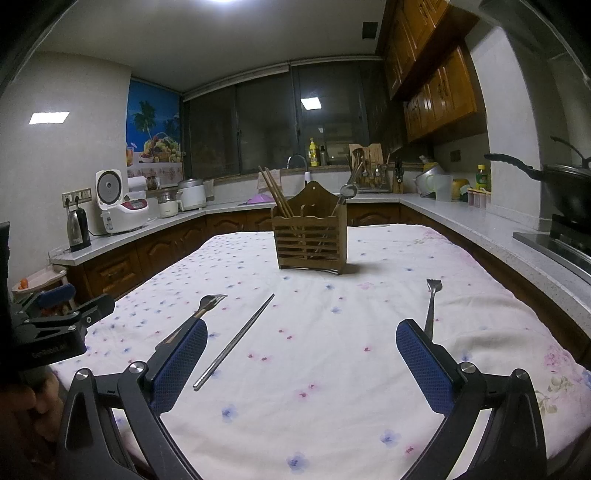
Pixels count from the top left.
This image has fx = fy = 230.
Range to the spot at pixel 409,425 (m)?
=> 0.131 m from the camera.
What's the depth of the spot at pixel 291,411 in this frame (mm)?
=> That's 168 mm.
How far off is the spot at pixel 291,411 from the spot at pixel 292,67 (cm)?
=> Roughly 260.4 cm in a straight line.
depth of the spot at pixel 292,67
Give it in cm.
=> Looks like 176.2 cm.
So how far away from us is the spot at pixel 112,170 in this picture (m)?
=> Maybe 1.096 m.
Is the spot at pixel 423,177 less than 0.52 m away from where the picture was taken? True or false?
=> False.
